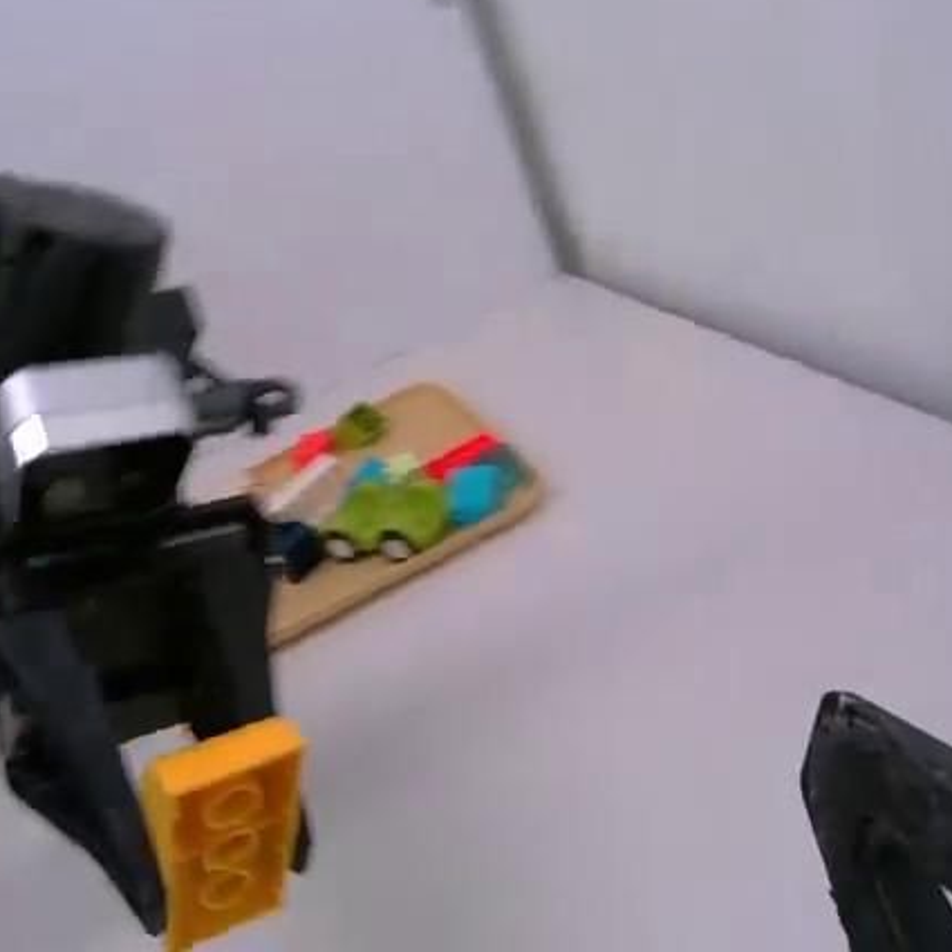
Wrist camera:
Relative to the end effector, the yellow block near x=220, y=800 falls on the left.
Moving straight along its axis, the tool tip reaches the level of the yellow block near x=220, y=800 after 6.0 cm.
